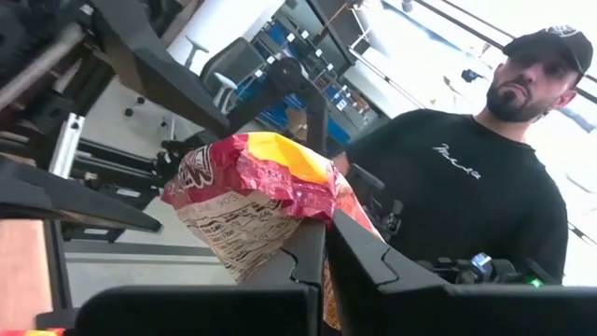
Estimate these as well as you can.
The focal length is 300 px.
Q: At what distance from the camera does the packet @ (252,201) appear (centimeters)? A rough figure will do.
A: approx. 10 centimeters
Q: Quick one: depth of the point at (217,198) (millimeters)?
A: approx. 105 millimeters
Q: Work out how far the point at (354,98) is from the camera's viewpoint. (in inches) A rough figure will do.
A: approx. 214 inches
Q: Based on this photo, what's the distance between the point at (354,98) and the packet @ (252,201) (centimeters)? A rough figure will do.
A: approx. 557 centimeters
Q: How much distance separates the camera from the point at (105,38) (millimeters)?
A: approx. 142 millimeters
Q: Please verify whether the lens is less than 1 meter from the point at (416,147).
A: yes
